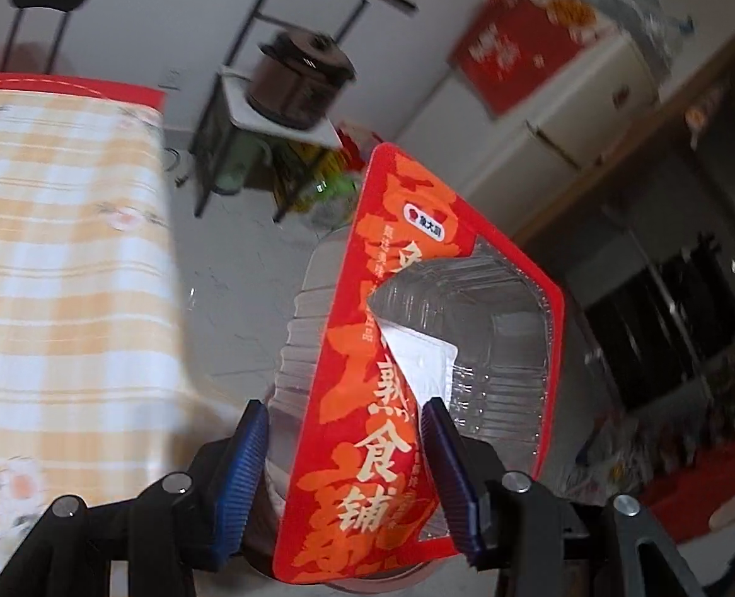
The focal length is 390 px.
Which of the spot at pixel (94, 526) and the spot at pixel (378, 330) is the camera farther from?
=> the spot at pixel (378, 330)
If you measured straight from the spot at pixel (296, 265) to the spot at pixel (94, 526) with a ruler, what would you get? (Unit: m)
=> about 1.386 m
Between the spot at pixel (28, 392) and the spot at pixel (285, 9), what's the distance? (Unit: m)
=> about 1.349 m
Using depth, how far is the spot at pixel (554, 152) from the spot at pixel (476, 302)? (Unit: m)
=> about 1.340 m
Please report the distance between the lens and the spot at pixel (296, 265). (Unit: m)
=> about 1.416 m
